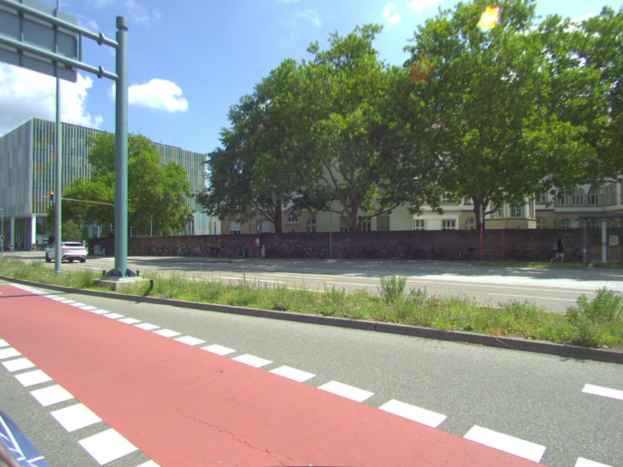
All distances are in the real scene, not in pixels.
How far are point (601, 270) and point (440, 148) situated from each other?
12.4 m

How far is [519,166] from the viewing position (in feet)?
73.3

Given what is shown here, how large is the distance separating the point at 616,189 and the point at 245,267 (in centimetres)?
5673

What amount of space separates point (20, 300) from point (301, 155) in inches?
809

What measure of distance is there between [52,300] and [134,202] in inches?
1588

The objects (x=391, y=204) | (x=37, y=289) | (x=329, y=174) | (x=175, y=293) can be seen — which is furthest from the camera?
(x=329, y=174)

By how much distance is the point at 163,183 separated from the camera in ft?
164

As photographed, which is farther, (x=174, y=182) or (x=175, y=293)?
(x=174, y=182)

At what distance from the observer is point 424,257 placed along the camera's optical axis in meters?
29.1

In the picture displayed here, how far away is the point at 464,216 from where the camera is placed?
56.5 meters

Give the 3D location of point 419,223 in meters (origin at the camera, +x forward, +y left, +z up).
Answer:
(57.27, -15.96, 1.50)

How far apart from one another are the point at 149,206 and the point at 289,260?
2499cm

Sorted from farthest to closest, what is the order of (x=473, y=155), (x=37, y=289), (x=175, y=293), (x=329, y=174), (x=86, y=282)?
(x=329, y=174), (x=473, y=155), (x=37, y=289), (x=86, y=282), (x=175, y=293)

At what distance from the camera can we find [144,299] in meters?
8.93

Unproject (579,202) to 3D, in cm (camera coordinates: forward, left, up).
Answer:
(5907, -4081, 464)

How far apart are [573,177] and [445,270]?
11.6 metres

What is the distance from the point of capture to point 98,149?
2132 inches

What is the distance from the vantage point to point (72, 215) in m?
48.7

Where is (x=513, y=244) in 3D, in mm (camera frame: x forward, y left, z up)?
(27145, -14114, -766)

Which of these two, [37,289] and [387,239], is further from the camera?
[387,239]

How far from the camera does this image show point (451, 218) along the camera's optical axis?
56657mm

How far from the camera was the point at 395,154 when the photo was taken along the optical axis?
23.6 meters
